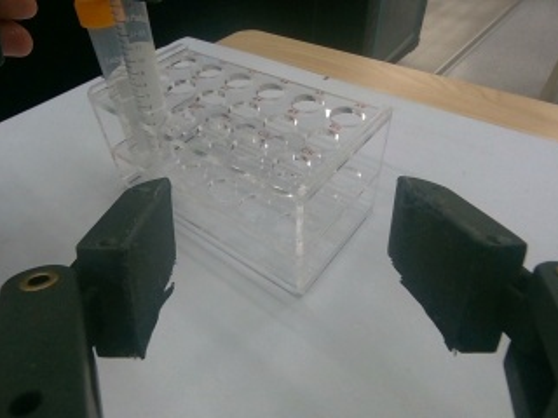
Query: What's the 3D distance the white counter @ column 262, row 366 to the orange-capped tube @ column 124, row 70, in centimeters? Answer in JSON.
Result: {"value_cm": 16.6}
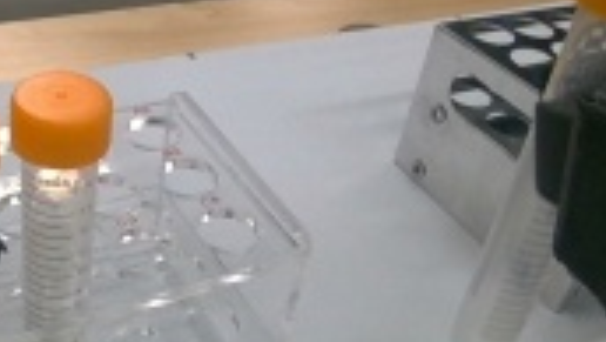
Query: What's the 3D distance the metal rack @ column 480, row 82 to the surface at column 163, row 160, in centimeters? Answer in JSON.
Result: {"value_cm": 15.9}
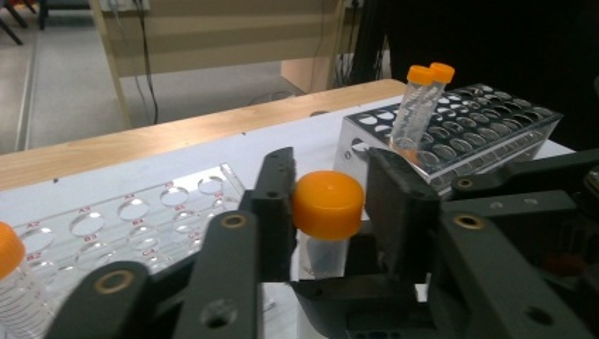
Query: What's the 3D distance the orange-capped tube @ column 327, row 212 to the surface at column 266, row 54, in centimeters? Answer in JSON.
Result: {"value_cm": 162.1}
